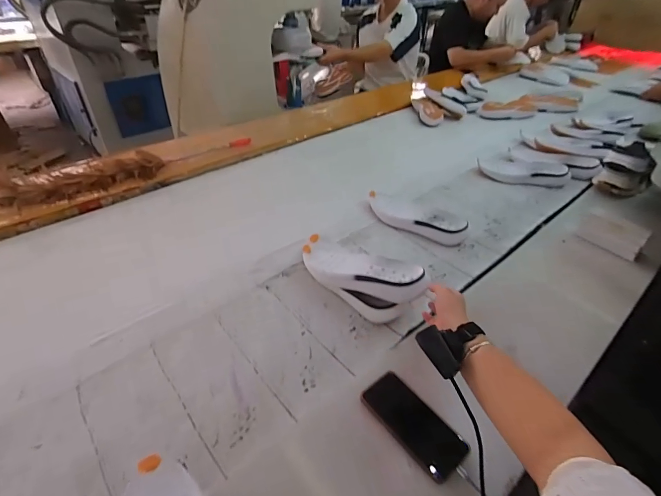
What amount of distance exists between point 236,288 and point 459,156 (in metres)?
0.863

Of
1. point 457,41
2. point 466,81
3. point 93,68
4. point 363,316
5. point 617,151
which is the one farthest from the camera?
point 93,68

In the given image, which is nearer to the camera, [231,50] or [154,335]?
[154,335]

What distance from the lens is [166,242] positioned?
93.3 centimetres

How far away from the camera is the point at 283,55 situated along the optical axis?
148.3cm

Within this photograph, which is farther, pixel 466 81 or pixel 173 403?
pixel 466 81

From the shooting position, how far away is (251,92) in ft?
4.937

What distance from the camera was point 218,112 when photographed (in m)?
1.552

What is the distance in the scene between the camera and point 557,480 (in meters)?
0.330

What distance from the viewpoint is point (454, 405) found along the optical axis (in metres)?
0.561

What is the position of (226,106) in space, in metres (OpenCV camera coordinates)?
(-0.430, -0.588, 1.537)

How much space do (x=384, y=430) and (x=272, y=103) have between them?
1349mm

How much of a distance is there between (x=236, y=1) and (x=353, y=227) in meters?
0.962

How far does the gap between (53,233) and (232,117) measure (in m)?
0.861

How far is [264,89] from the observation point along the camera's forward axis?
58.71 inches

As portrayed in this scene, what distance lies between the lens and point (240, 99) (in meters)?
1.519

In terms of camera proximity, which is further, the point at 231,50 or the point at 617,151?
the point at 231,50

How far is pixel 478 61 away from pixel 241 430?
1.842 metres

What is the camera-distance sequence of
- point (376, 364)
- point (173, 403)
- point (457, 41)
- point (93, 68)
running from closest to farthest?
point (173, 403) < point (376, 364) < point (457, 41) < point (93, 68)

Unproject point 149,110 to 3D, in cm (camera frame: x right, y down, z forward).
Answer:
(-113.1, -85.8, 231.5)

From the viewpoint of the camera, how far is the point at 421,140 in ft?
4.332

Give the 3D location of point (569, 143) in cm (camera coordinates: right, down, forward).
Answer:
(75.2, -32.9, 116.6)

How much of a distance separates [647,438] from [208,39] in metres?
1.825
